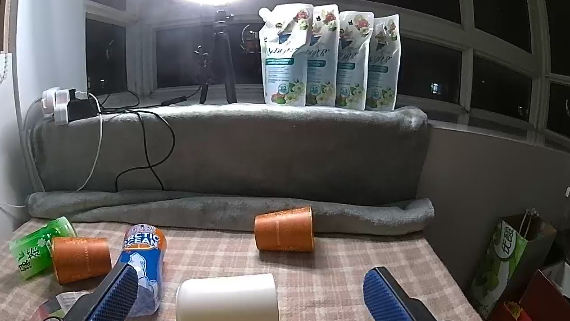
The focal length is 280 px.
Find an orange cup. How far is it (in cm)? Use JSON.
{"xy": [287, 230], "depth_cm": 37.7}
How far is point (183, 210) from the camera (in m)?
0.46
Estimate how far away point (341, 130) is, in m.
0.43
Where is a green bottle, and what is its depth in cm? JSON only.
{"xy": [30, 250], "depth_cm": 30.8}
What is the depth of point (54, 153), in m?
0.49
